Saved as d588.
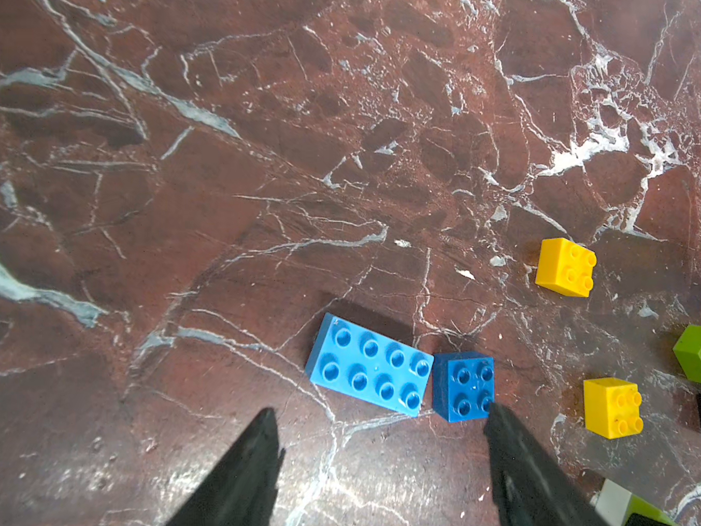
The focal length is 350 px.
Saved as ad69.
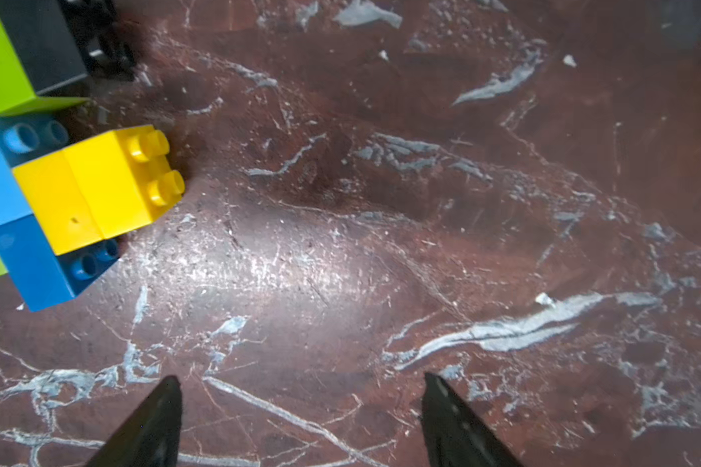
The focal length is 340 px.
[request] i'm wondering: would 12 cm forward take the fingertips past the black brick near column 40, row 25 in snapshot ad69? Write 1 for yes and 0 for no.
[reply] 1
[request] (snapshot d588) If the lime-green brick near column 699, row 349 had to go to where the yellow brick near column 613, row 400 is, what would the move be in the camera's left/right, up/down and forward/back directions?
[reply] left: 10.0 cm, down: 1.9 cm, back: 4.3 cm
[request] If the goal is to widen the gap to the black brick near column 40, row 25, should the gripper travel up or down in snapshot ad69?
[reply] down
